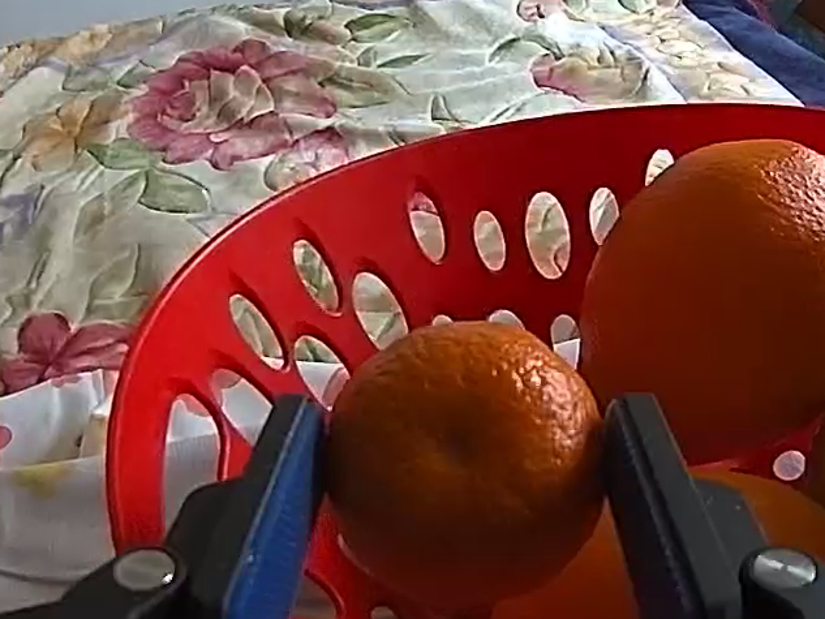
Q: Would a gripper starting at the right edge of the image have more or less risk of hitting the red perforated basket at (271, 338) than one at the left edge?
(A) more
(B) less
A: (B)
Q: Is more or less of the red perforated basket at (271, 338) found on the photo's left half than on its right half?
(A) more
(B) less
A: (A)
